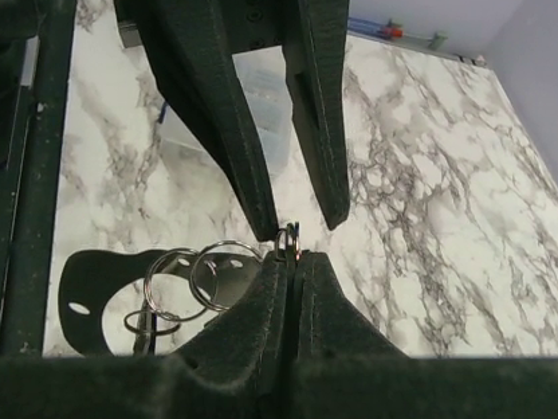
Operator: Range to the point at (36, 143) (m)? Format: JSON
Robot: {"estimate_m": 0.530}
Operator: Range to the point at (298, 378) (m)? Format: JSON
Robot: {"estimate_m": 0.033}
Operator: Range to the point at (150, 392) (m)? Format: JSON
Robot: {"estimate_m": 0.035}
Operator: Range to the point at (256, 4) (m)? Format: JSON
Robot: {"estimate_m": 0.181}
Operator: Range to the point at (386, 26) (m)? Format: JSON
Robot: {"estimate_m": 0.885}
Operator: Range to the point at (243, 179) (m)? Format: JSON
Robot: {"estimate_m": 0.156}
